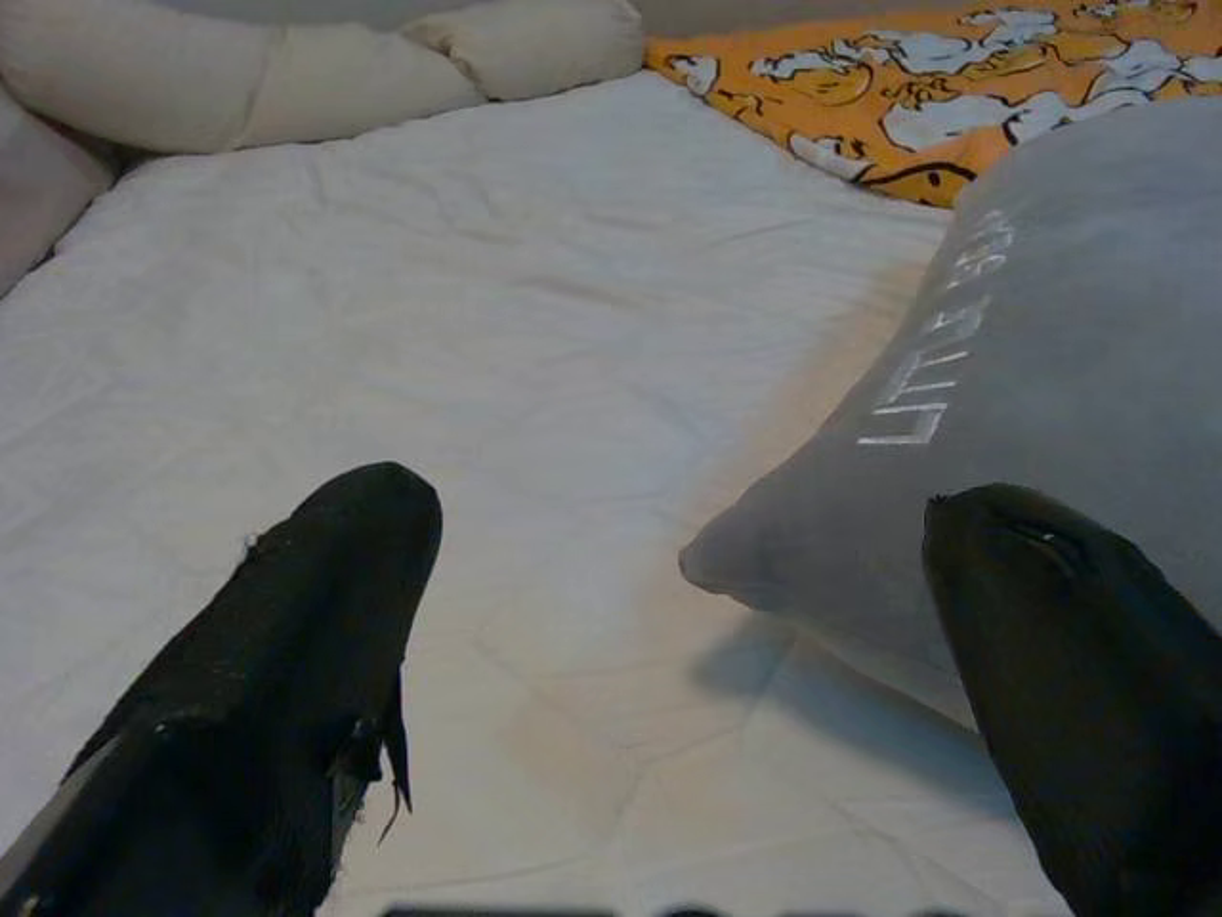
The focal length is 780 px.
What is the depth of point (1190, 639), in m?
0.066
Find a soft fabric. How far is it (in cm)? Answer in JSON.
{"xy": [524, 48], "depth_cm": 93.3}
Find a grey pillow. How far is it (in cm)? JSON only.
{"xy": [1051, 363], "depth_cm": 22.6}
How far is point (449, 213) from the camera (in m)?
0.687
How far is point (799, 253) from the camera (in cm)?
57.3
